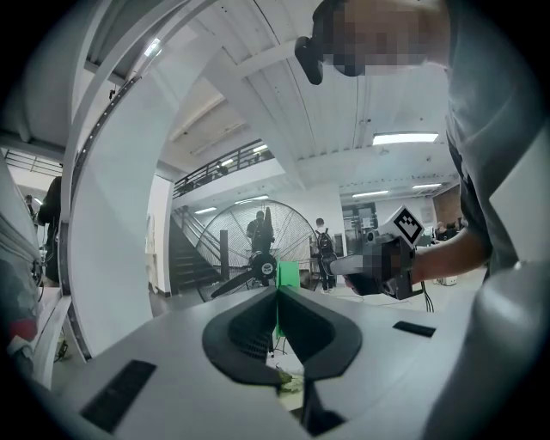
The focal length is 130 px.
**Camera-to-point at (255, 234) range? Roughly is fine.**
About 0.7 m.

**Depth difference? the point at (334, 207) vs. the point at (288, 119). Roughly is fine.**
About 1.5 m.

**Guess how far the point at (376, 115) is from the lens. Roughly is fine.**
About 1.2 m.

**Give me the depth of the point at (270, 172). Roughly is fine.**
About 2.3 m.

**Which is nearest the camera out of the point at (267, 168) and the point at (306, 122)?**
The point at (306, 122).

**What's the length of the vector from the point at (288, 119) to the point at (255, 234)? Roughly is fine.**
About 1.5 m.

